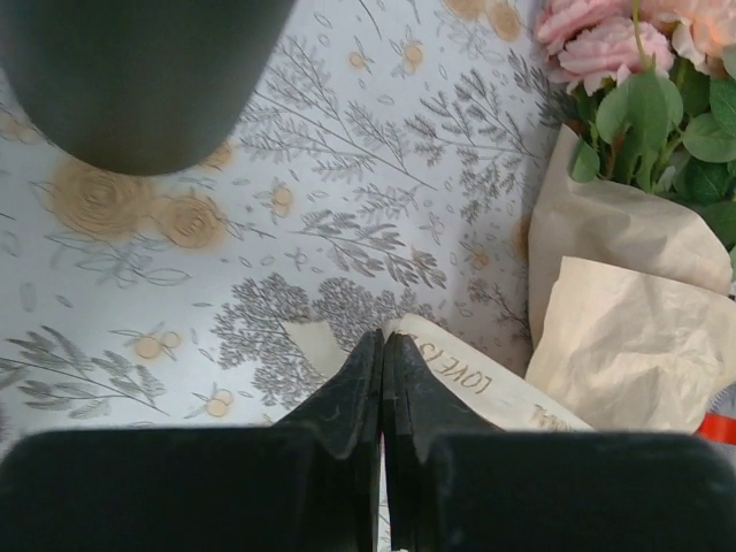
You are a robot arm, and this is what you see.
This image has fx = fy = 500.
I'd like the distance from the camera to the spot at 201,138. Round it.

22 centimetres

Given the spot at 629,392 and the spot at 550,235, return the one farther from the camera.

the spot at 550,235

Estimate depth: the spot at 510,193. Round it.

36 centimetres

